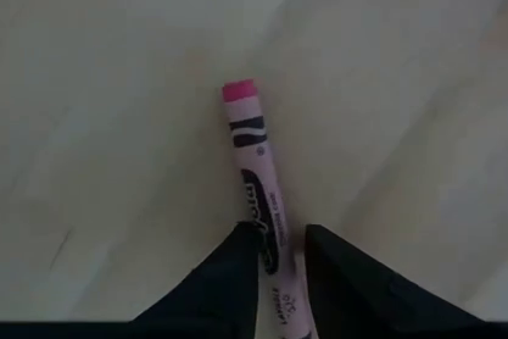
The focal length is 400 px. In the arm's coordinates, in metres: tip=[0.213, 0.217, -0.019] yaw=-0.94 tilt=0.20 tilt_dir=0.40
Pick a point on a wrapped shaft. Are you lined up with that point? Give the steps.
Wrapped shaft: at (274, 235)
Spot straight below the gripper: (284, 240)
Error right in the picture ≈ -0.004 m
Error up in the picture ≈ 0.004 m
Picture right, in the arm's axes = (cos(yaw), sin(yaw)) = (cos(-0.94), sin(-0.94)) = (0.590, -0.808)
Picture up, in the arm's axes = (-sin(yaw), cos(yaw)) = (0.808, 0.590)
Move = error right · picture right + error up · picture up = -0.004 · (0.590, -0.808) + 0.004 · (0.808, 0.590) = (0.001, 0.006) m
New position = tip + move = (0.213, 0.217) + (0.001, 0.006) = (0.214, 0.223) m
Distance to move = √(0.001² + 0.006²) = 0.006 m
Lined up (within 0.02 m)? 0.006 < 0.02, so yes
